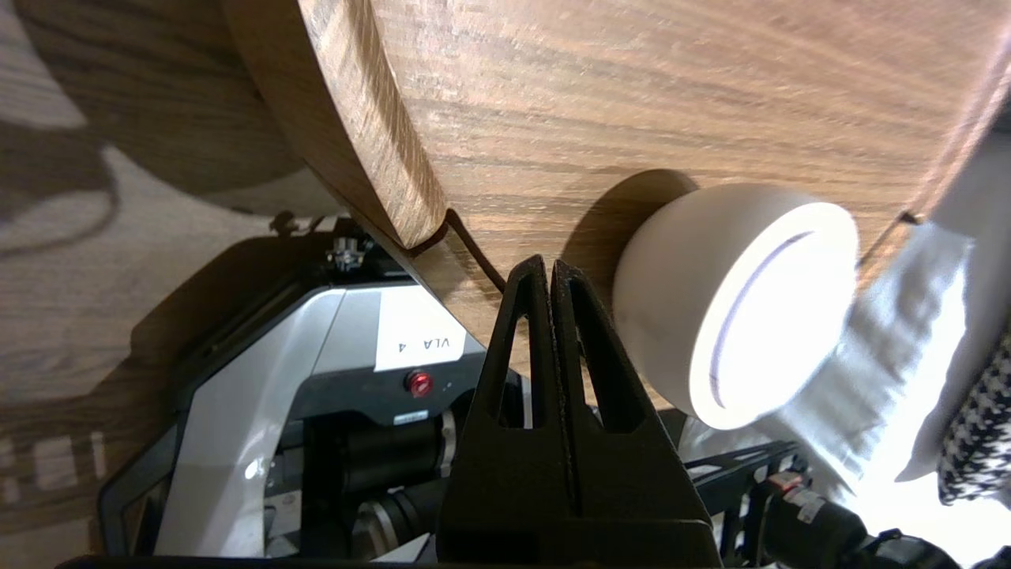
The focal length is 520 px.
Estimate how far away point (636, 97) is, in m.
0.169
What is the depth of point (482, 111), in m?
0.138
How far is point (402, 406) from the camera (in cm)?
61.4
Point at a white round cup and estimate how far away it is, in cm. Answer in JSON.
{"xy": [735, 277], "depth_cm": 14.3}
